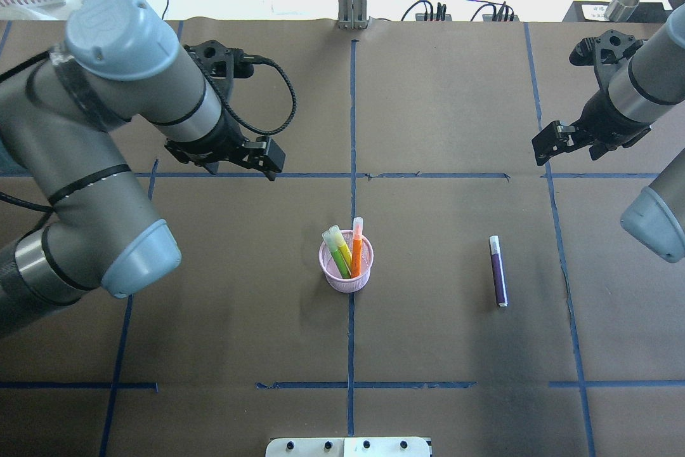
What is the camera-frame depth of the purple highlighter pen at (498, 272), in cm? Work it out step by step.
True span ≈ 13.5 cm
Edge pixels: (494, 236), (503, 307)
Span in the image = √((503 − 494)² + (307 − 236)²) = 72 px
Focal length ≈ 440 px
Depth = focal length × true span ÷ span in the image = 440 × 13.5 ÷ 72 = 82.5 cm
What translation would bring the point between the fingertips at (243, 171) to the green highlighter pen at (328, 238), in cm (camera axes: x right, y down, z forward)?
12.2, 10.3, 6.8
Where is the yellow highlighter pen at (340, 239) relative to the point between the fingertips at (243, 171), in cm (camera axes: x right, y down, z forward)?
14.1, 10.5, 7.8
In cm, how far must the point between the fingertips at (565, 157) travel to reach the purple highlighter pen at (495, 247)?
21.0
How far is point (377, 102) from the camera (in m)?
0.963
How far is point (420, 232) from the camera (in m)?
0.856
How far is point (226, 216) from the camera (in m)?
0.863
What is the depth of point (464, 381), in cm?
75.9
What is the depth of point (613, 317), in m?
0.799
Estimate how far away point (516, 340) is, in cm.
78.7
